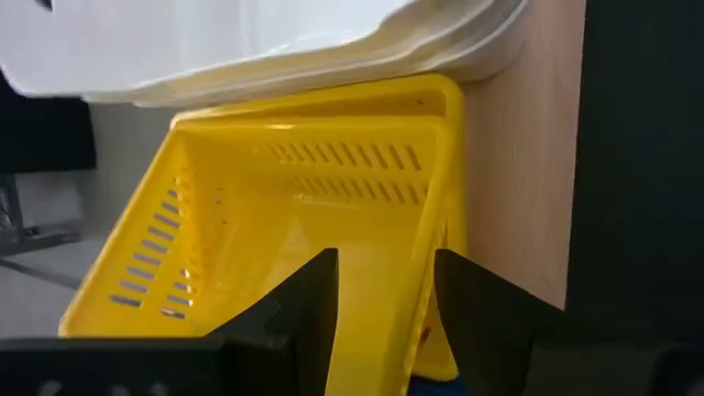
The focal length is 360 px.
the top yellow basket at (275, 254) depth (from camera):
24 cm
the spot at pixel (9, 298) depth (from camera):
287 cm
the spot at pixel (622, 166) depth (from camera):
16 cm
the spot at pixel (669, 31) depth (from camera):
15 cm
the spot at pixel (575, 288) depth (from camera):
18 cm
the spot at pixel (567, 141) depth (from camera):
17 cm
